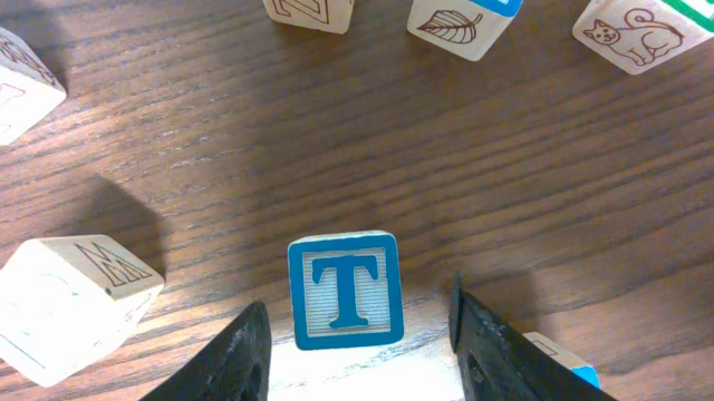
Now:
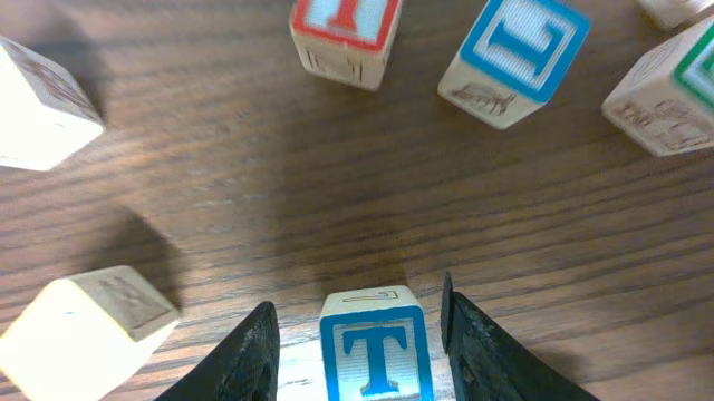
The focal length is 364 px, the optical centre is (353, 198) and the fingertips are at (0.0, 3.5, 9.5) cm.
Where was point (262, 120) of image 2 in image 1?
[232, 74]
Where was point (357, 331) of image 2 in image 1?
[327, 259]
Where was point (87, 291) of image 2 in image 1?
[59, 251]
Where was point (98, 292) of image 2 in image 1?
[72, 253]
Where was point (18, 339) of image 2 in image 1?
out of view
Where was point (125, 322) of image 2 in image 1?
[102, 280]
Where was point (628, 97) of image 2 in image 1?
[596, 14]
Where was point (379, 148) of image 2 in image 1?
[354, 92]
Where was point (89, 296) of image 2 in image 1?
[61, 256]
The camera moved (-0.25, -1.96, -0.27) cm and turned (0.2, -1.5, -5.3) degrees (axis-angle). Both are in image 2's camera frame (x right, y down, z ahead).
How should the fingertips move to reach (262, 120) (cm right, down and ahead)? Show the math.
Same point in image 1: (232, 74)
Lens distortion: small
With the camera's turn undone = (232, 74) rotated by (-0.2, 1.5, 5.3) degrees = (254, 66)
Shift in y = 66 − 120 = -54 px
Pixels from centre = 66 − 198 = -132 px
Depth = (focal length × move down − pixels from centre × move ahead) ÷ shift = (364 × (-1.96) − (-132) × (-0.27)) ÷ (-54) = (-713.44 − 35.64) ÷ (-54) = -749.08 ÷ (-54) = 13.9 cm
Right of the camera = (x − centre x) × depth ÷ focal length = (262 − 353) × 13.9 ÷ 364 = -3.5 cm
Down from the camera = (y − centre y) × depth ÷ focal length = (120 − 198) × 13.9 ÷ 364 = -3.0 cm
Offset = (right, down, depth) − fingertips = (-3.5, -3.0, 13.9) − (0.0, 3.5, 9.5) = (-3.5, -6.5, 4.4) cm
Between the fingers? no
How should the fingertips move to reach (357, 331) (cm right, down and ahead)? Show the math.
Same point in image 1: (327, 259)
Lens distortion: small
With the camera's turn undone = (327, 259) rotated by (-0.2, 1.5, 5.3) degrees = (331, 258)
Shift in y = 258 − 331 = -73 px
Pixels from centre = 258 − 198 = 60 px
Depth = (focal length × move down − pixels from centre × move ahead) ÷ shift = (364 × (-1.96) − 60 × (-0.27)) ÷ (-73) = (-713.44 − (-16.2)) ÷ (-73) = -697.24 ÷ (-73) = 9.6 cm
Right of the camera = (x − centre x) × depth ÷ focal length = (357 − 353) × 9.6 ÷ 364 = 0.1 cm
Down from the camera = (y − centre y) × depth ÷ focal length = (331 − 198) × 9.6 ÷ 364 = 3.5 cm
Offset = (right, down, depth) − fingertips = (0.1, 3.5, 9.6) − (0.0, 3.5, 9.5) = (0.1, 0.0, 0.1) cm
Between the fingers? yes
